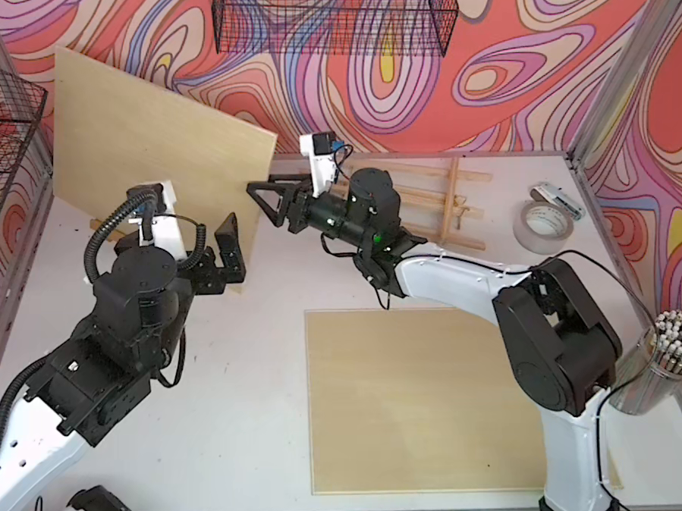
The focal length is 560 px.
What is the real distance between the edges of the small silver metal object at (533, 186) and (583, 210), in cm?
10.3
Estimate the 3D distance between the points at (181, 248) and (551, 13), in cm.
83.3
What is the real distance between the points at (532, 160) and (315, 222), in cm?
69.1
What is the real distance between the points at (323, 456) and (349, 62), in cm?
71.6
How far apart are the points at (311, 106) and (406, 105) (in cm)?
20.0
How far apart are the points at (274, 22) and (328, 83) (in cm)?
17.3
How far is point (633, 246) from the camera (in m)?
1.08
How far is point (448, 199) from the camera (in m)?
1.10
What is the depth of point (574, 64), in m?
1.10
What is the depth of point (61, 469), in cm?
46.8
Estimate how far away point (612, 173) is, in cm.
114.8
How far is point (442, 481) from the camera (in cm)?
81.1
